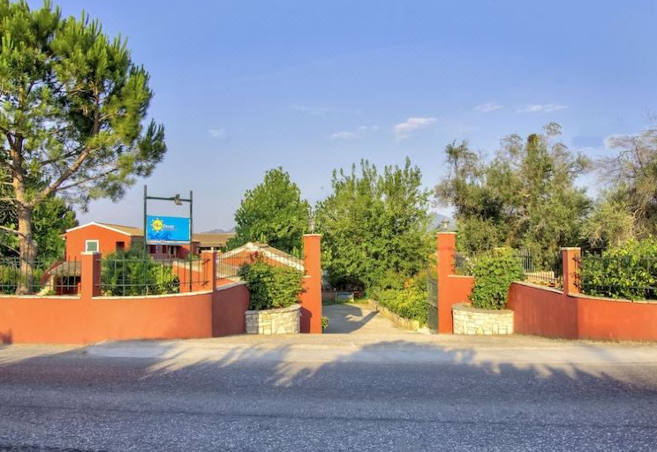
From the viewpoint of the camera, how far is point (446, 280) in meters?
17.7

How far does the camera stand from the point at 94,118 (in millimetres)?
14956

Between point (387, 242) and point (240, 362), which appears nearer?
point (240, 362)

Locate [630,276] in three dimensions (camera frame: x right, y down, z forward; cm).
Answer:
(611, 103, 1017)

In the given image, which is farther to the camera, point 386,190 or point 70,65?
point 386,190

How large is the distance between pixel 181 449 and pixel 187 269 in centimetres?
857

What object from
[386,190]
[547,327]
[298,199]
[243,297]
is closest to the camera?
[547,327]

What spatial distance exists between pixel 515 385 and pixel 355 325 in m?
17.9

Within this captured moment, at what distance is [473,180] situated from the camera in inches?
1245

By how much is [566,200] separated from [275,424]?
24.7 metres

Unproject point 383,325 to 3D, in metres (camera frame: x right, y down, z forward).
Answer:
(2.62, 4.67, 24.36)

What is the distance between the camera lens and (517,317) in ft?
48.1

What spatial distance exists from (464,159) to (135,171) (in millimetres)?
21998

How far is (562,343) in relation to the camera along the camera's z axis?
10.0 m

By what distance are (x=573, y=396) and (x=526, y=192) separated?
25264mm

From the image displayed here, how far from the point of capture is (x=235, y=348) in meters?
10.1

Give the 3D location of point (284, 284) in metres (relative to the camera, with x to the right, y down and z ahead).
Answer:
(-1.34, 1.83, 16.29)

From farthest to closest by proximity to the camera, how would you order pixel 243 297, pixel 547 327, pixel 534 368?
pixel 243 297, pixel 547 327, pixel 534 368

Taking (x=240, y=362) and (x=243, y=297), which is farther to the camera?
(x=243, y=297)

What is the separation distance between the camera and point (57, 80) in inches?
551

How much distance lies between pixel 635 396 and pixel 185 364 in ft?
21.9

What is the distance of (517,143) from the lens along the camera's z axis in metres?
30.5

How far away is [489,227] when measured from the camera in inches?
1184
